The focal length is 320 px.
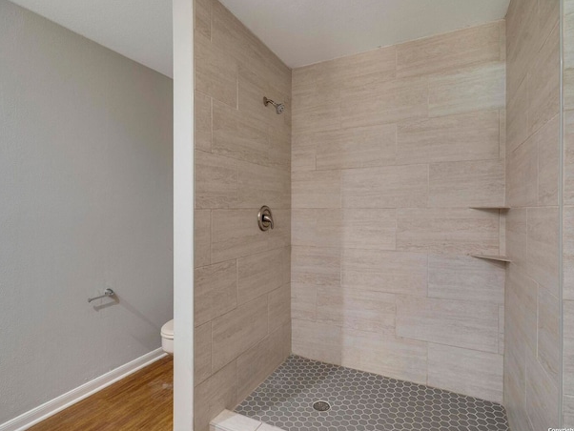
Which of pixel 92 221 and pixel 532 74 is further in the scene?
pixel 92 221

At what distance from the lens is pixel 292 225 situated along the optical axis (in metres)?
2.49

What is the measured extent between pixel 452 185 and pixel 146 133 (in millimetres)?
2315

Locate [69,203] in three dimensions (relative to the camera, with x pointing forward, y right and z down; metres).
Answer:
(2.06, -1.41, -0.08)

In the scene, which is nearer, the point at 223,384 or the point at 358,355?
the point at 223,384

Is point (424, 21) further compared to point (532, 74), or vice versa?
point (424, 21)

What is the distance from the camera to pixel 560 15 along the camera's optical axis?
100 centimetres

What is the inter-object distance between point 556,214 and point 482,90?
1.18 meters

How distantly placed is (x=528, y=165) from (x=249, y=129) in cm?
145

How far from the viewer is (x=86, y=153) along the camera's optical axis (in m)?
2.17

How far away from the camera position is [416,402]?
1899 mm

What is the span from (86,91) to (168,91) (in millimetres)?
739

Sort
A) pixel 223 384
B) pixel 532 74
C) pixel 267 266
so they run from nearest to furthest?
1. pixel 532 74
2. pixel 223 384
3. pixel 267 266

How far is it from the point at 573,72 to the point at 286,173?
5.55 feet

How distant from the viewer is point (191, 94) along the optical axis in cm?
154

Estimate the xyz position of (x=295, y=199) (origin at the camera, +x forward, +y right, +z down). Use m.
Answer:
(2.48, 0.06, -0.12)

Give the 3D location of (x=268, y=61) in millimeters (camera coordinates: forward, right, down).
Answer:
(2187, -128, -1064)

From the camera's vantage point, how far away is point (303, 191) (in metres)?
2.45

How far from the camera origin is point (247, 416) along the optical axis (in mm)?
1785

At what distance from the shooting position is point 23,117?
6.00 ft

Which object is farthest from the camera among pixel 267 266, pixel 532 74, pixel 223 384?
pixel 267 266

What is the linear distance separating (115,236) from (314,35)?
1974mm

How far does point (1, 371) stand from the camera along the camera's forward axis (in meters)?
1.74
